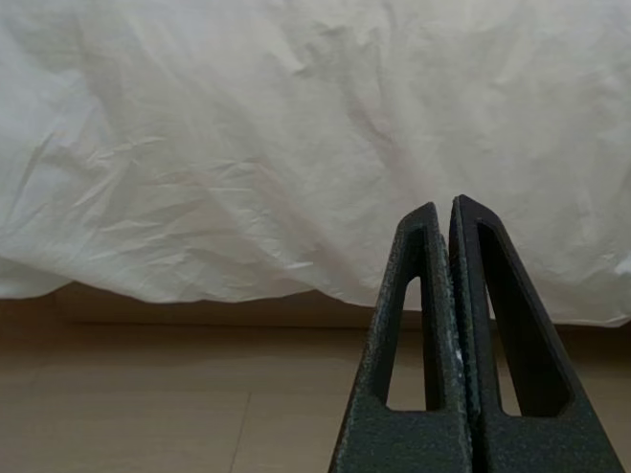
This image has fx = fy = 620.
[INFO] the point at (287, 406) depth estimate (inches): 35.4
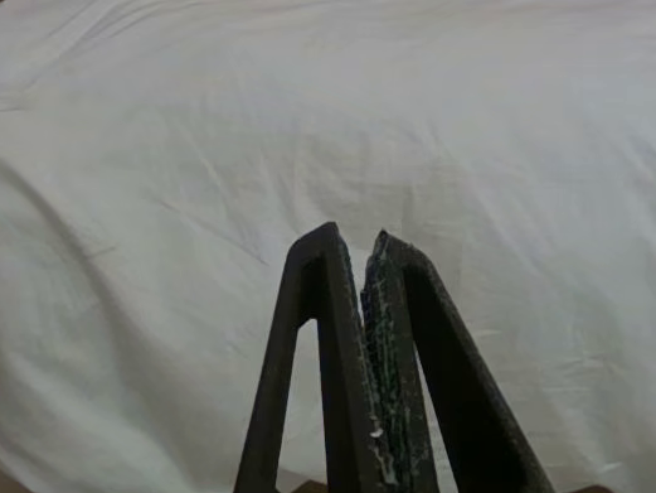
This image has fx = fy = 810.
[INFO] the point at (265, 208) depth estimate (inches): 27.7
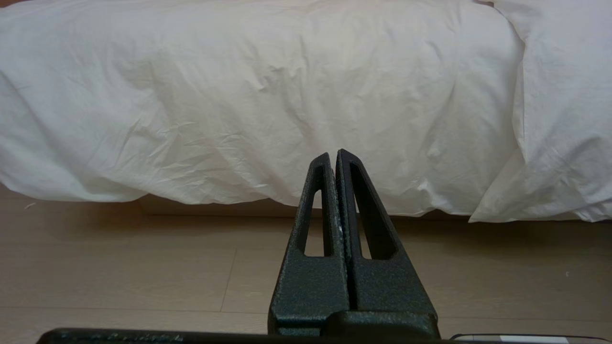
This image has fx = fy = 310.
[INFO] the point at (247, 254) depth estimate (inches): 35.5
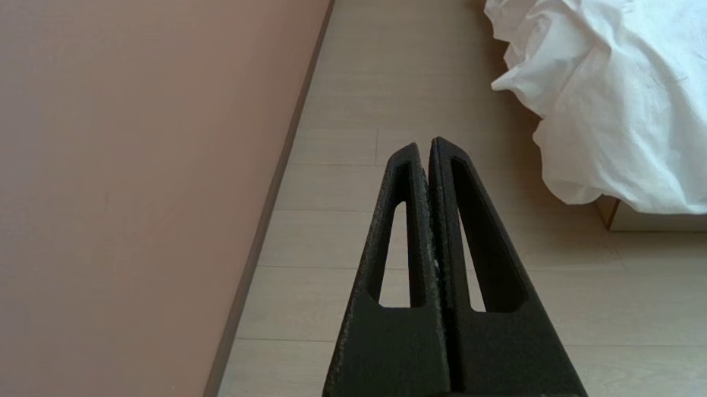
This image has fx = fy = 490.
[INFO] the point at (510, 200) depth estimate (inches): 51.9
